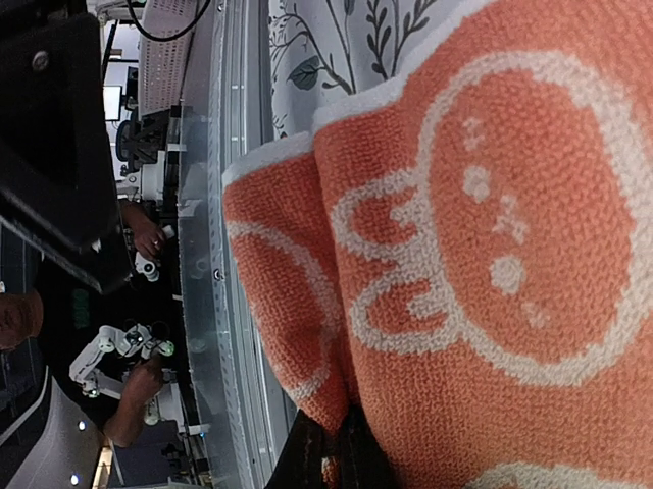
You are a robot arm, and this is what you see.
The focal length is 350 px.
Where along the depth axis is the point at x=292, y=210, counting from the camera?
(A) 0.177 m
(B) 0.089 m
(B)
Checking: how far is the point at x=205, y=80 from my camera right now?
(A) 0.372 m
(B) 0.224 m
(A)
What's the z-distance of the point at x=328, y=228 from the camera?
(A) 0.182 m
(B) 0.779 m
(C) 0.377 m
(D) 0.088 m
(D)
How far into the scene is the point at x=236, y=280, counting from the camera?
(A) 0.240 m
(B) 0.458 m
(A)
